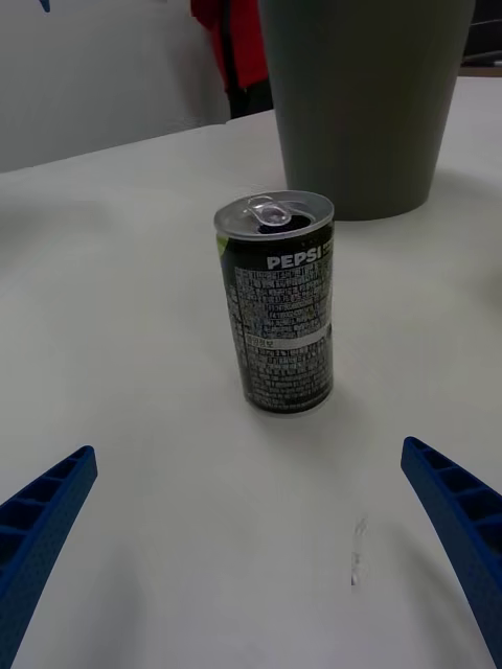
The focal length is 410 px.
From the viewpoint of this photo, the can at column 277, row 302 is 176 millimeters away.
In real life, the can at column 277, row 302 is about 111 millimeters long.
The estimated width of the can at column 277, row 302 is 49 millimeters.
